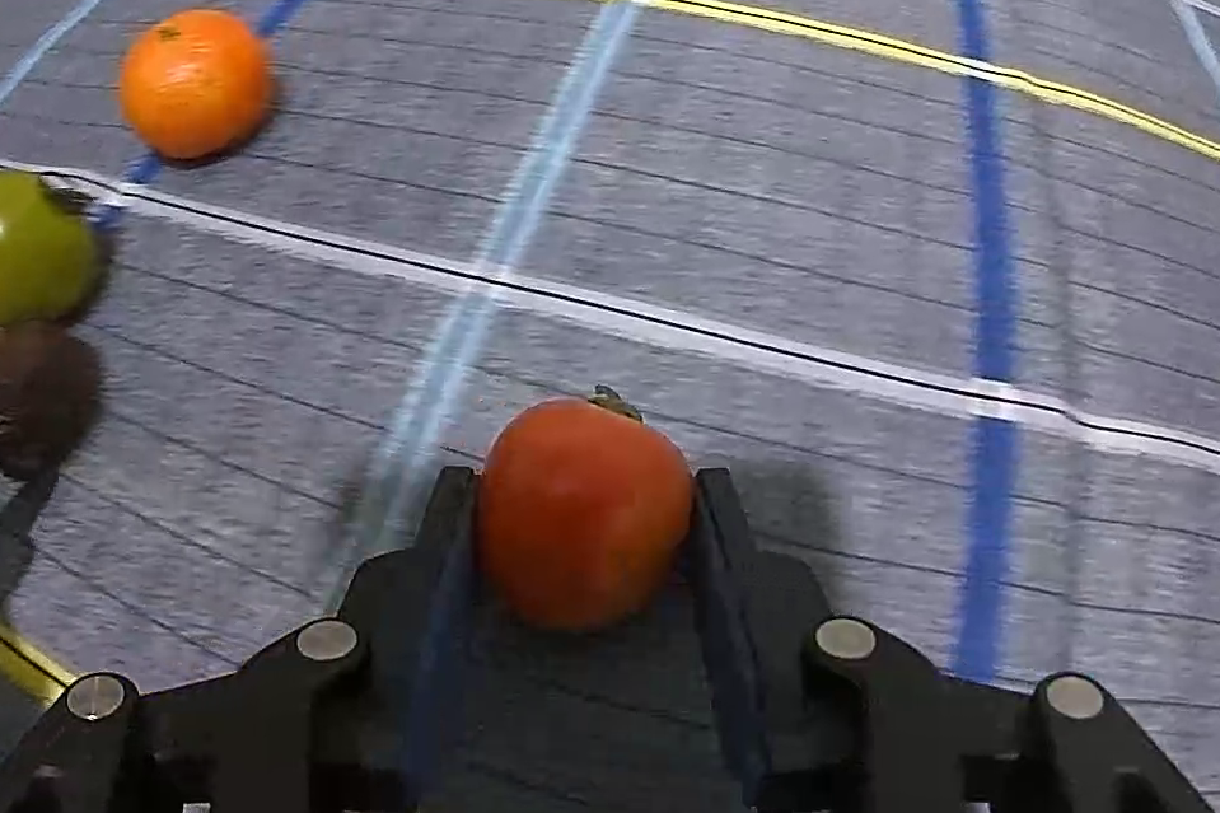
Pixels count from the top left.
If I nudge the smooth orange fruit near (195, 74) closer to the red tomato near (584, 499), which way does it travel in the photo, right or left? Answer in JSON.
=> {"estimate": "right"}
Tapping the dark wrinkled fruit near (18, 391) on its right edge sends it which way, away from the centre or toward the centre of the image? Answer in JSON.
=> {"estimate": "away from the centre"}
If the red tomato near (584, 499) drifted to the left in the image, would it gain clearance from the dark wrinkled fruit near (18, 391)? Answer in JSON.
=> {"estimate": "no"}
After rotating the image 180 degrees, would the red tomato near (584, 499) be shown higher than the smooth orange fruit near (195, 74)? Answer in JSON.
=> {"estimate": "yes"}
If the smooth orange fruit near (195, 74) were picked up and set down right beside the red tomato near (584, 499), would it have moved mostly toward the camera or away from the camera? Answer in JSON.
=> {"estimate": "toward the camera"}
